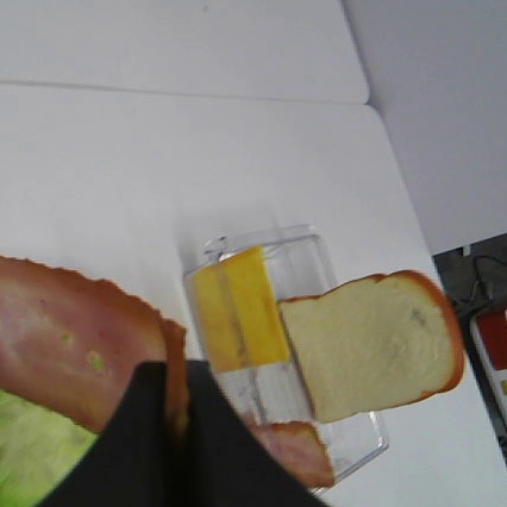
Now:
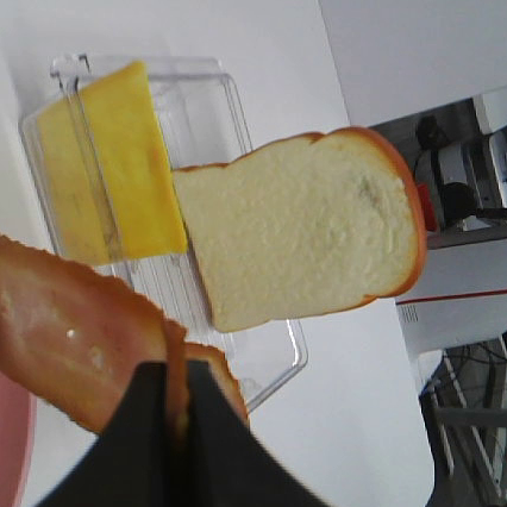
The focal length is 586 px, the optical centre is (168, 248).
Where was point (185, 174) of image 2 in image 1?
[289, 304]
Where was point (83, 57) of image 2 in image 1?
[223, 238]
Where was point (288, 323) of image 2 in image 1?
[371, 414]
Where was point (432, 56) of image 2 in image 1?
[490, 201]
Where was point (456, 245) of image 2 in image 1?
out of view
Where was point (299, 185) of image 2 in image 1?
[369, 313]
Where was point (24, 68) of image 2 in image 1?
[183, 244]
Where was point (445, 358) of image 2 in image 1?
out of view
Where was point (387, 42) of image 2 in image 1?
[452, 190]
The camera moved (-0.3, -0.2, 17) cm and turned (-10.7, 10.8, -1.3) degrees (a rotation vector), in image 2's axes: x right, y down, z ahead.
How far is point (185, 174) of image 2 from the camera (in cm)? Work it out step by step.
Same point in image 1: (289, 304)
Lens distortion: small
Corrected for the turn = (289, 304) rotated by (10.7, -10.8, 1.3) degrees = (176, 195)
Parallax in y = 195 − 174 = 21 px
Pixels from centre = 195 − 248 = -53 px
Depth = (focal length × move down − pixels from centre × move ahead) ÷ parallax = (586 × (-0.2) − (-53) × 17) ÷ 21 = (-117.2 − (-901)) ÷ 21 = 783.8 ÷ 21 = 37.3 cm
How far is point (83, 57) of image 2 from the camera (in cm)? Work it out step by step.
Same point in image 1: (223, 238)
Lens distortion: small
Corrected for the turn = (223, 238) rotated by (10.7, -10.8, 1.3) degrees = (113, 127)
Parallax in y = 127 − 57 = 70 px
Pixels from centre = 127 − 248 = -121 px
Depth = (focal length × move down − pixels from centre × move ahead) ÷ parallax = (586 × (-0.2) − (-121) × 17) ÷ 70 = (-117.2 − (-2057)) ÷ 70 = 1939.8 ÷ 70 = 27.7 cm
